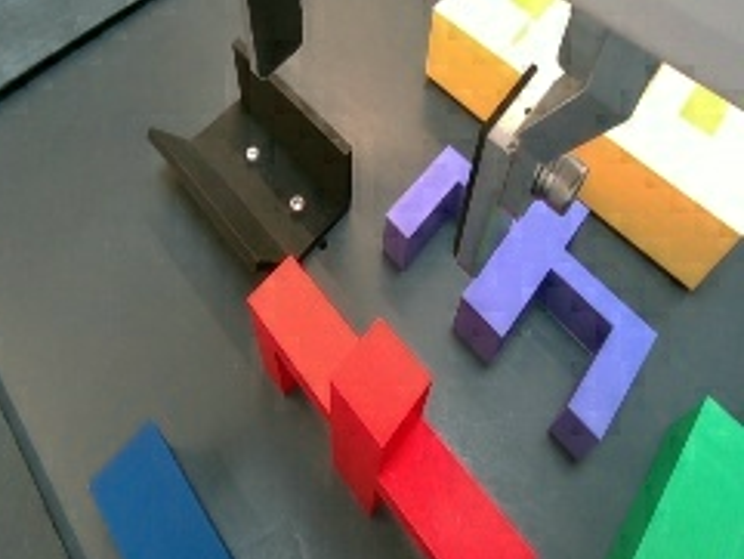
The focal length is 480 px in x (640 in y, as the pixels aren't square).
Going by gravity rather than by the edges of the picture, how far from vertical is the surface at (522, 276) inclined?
about 90°
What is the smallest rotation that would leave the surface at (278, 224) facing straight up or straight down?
about 1°
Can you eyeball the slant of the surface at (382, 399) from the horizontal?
about 2°
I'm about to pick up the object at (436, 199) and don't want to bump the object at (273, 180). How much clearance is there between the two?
about 32 mm
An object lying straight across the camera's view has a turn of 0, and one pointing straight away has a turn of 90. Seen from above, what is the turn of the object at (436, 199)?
about 47°
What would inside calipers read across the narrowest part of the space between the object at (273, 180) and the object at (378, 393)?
about 92 mm
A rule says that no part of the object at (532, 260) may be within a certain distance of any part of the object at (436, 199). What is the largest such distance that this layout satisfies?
about 37 mm
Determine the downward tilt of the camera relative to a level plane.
about 61°
